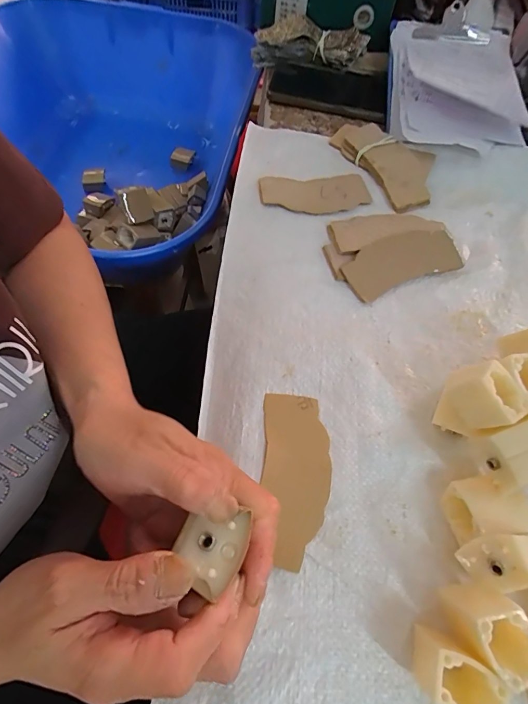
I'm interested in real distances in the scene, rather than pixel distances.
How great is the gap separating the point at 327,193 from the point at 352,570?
329 millimetres

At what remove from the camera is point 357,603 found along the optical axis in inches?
9.17

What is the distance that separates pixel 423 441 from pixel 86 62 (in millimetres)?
938

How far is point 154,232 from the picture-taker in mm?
523

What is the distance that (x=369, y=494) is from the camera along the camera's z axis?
0.263m

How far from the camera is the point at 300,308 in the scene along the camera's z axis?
32.9 cm

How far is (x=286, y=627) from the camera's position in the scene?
0.738 feet

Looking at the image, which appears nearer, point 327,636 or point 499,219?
point 327,636

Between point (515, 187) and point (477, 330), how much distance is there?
0.200 meters

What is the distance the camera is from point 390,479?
268 mm

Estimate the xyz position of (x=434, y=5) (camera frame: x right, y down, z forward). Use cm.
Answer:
(21.1, -42.9, 48.0)

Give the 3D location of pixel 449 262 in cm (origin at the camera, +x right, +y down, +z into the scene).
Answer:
(17.0, -8.2, 35.5)

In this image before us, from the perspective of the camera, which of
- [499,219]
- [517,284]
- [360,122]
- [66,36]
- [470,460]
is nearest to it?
[470,460]

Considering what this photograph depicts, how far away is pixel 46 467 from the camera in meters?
0.248

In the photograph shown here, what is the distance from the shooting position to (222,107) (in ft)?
2.527

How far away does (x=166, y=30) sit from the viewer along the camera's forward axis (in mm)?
735

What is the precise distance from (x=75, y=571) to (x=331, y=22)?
2.023 feet

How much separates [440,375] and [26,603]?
0.950 ft

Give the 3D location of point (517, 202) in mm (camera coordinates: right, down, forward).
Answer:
(270, -159, 413)

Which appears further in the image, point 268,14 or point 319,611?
point 268,14

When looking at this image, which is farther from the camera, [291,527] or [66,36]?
[66,36]

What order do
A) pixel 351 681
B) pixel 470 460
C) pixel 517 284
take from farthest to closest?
1. pixel 517 284
2. pixel 470 460
3. pixel 351 681

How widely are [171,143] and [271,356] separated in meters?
0.726
